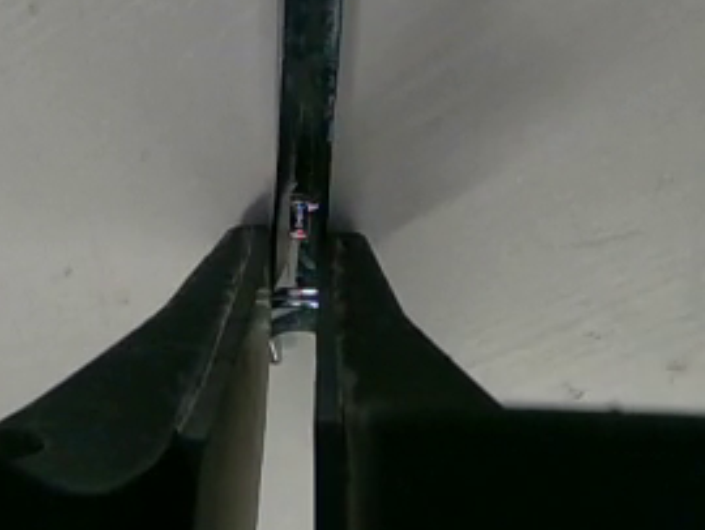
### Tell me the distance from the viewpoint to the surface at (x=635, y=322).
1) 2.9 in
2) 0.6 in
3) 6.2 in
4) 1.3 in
3

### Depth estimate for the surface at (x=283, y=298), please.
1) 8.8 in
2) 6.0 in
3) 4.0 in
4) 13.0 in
2

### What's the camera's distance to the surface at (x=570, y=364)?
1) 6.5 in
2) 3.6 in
1

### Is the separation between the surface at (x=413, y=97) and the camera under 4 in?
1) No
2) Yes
1

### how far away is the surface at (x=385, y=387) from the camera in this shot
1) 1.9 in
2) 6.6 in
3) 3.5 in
3

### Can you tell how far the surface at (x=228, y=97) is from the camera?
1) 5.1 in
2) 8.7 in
1

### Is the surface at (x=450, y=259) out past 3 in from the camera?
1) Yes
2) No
1

